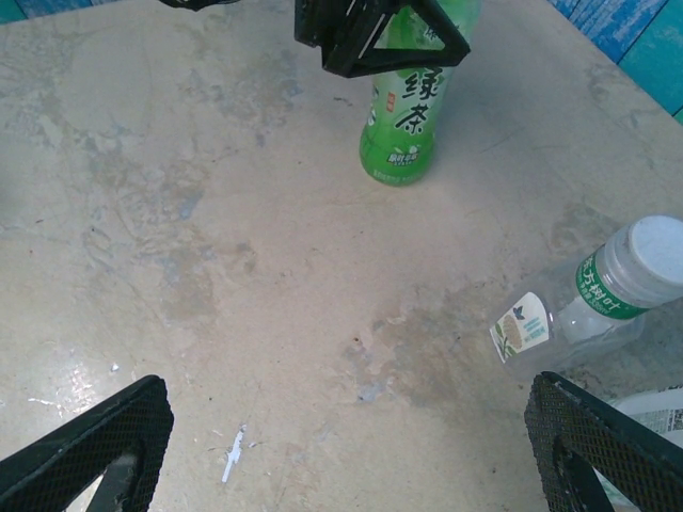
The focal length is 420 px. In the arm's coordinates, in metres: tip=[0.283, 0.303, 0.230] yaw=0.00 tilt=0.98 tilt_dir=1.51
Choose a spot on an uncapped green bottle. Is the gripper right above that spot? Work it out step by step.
Uncapped green bottle: pixel (403, 133)
Where the gripper would land: (324, 450)
Error right in the image: about 0.058 m
Error up in the image: about 0.229 m
Image right, in the arm's axes = (cos(yaw), sin(yaw)) = (cos(0.00), sin(0.00)) = (1.000, 0.000)
Image up, in the arm's axes = (-sin(yaw), cos(yaw)) = (0.000, 1.000)
Move = error right * image right + error up * image up = 0.058 * (1.000, 0.000) + 0.229 * (0.000, 1.000) = (0.058, 0.229) m
New position = tip + move = (0.283, 0.303) + (0.058, 0.229) = (0.341, 0.532) m
Length of the move = sqrt(0.058^2 + 0.229^2) = 0.236 m
Lined up (within 0.02 m)? 0.236 >= 0.02, so no
